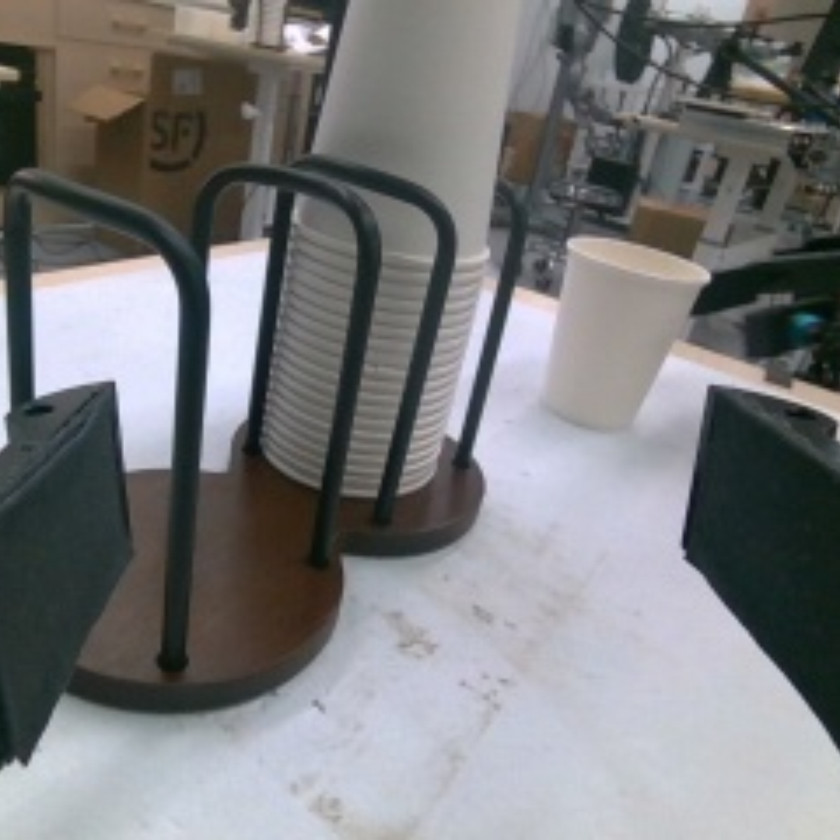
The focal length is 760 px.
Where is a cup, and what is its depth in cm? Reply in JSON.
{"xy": [631, 288], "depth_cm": 38.0}
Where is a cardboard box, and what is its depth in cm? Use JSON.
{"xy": [173, 131], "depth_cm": 239.5}
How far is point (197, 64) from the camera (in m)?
2.345
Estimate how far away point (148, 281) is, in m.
0.535
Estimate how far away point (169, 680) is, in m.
0.195
